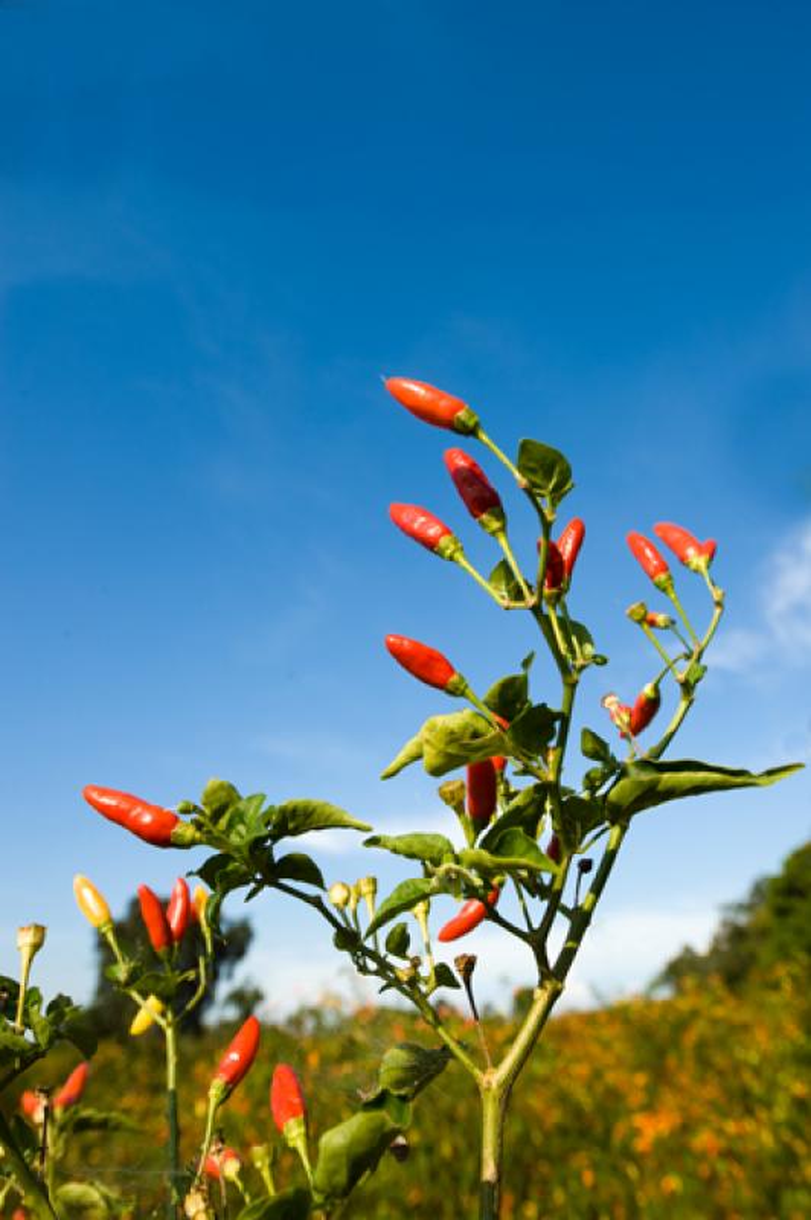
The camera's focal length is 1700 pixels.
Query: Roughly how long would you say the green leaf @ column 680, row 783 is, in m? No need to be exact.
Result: 0.05 m
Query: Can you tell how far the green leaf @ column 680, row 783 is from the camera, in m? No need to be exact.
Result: 0.46 m
